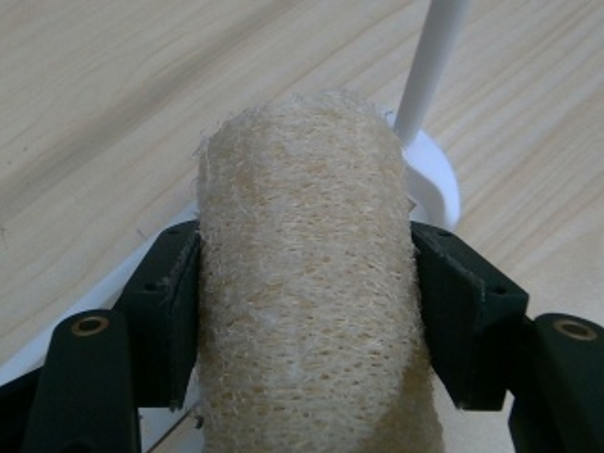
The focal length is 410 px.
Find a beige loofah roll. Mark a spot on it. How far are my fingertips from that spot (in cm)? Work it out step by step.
Where the fingertips would meet: pixel (303, 253), depth: about 11.4 cm
Beige loofah roll: pixel (316, 384), depth: about 6.0 cm
Forward = object depth - fingertip depth = 6.0 - 11.4 = -5.4 cm
Right of the fingertips: about -0.3 cm
Down from the fingertips: about 1.6 cm
Total distance = sqrt(forward^2 + right^2 + down^2) = sqrt((-5.4)^2 + (-0.3)^2 + 1.6^2) = 5.6 cm
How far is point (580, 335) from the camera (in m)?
0.064
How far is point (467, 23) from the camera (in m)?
0.165
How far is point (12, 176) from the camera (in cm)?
15.5
